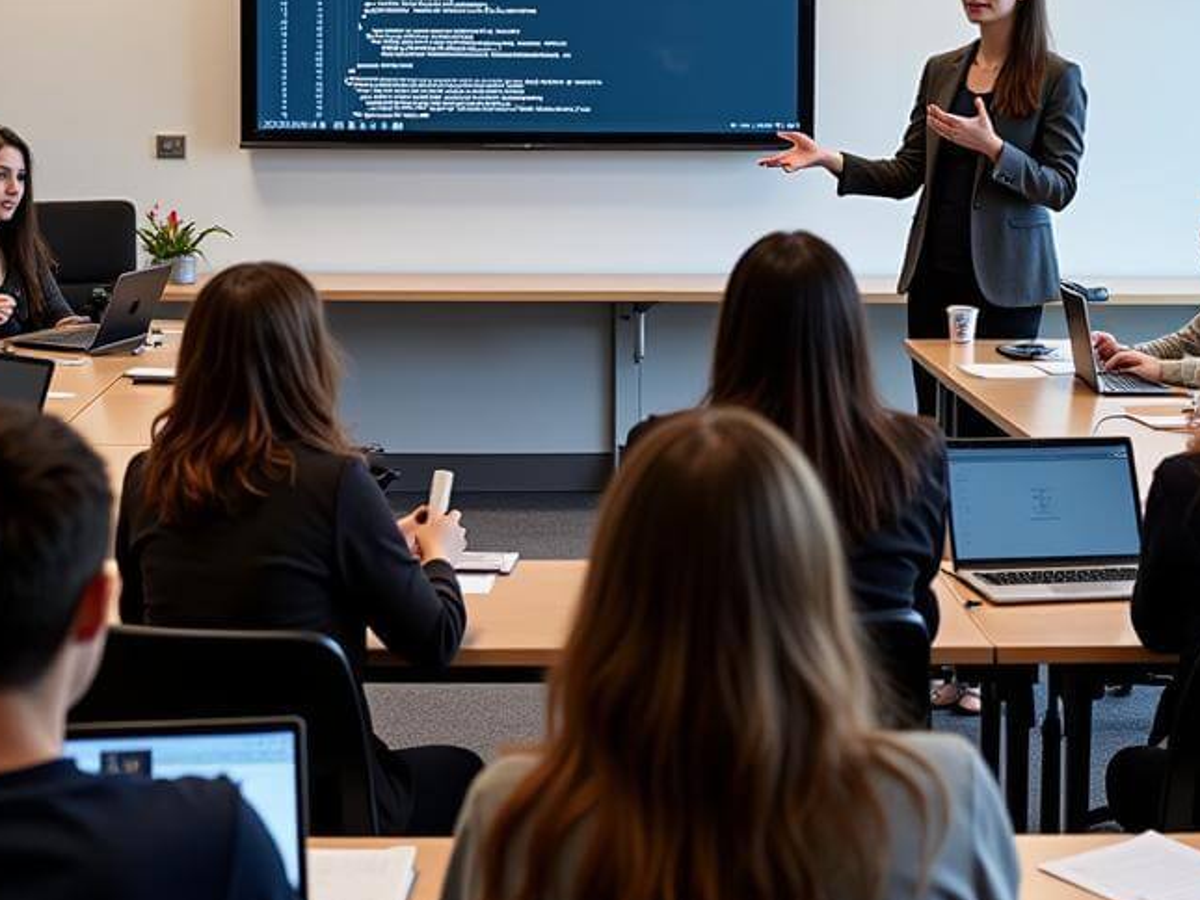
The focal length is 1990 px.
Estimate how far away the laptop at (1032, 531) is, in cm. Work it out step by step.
Edge pixels: (947, 521), (1141, 521)
Physical size ≈ 31.5 cm
Size in the image = 1141 − 947 = 194 px
Distance = focal length × physical size ÷ size in the image = 1990 × 31.5 ÷ 194 = 323.1 cm
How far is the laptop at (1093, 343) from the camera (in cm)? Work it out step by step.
Edge pixels: (1063, 283), (1155, 395)
Physical size ≈ 35.1 cm
Size in the image = √((1155 − 1063)² + (395 − 283)²) = 145 px
Distance = focal length × physical size ÷ size in the image = 1990 × 35.1 ÷ 145 = 481.7 cm
